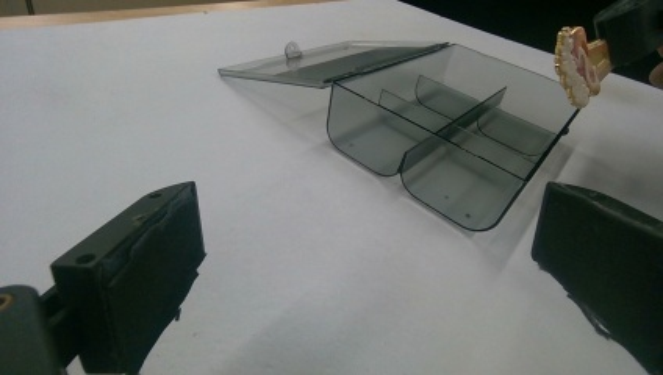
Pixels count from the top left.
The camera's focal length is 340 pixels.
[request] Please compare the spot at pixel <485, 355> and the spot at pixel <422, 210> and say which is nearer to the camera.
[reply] The spot at pixel <485, 355>.
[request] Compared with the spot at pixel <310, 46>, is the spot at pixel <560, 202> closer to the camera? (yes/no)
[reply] Yes.
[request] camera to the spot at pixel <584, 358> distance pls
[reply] 138 millimetres.
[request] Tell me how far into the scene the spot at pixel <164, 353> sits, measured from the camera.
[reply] 116 millimetres.
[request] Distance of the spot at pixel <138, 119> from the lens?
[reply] 220 millimetres.
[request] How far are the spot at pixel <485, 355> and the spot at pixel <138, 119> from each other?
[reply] 234 millimetres.
